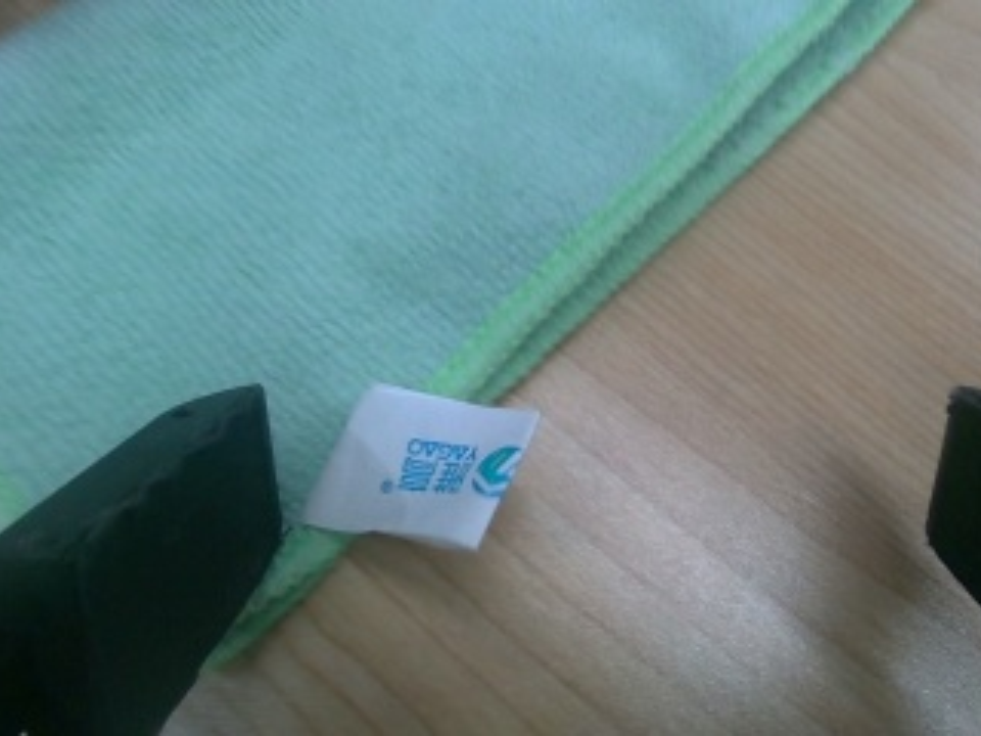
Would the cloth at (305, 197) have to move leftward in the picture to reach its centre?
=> no
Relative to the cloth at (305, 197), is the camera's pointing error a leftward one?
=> no
